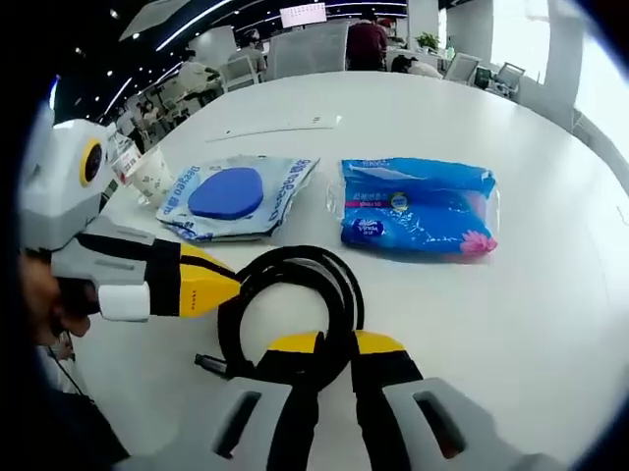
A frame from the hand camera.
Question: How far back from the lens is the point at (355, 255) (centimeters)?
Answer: 17.2 cm

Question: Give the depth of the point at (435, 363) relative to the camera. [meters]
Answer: 0.115 m

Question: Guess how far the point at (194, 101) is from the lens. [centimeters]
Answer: 261.4 cm

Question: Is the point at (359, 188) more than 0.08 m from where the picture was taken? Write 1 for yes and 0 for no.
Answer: 1

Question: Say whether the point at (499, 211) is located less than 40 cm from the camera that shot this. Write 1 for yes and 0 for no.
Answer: 1

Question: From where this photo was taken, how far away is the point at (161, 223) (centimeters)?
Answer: 23.2 cm

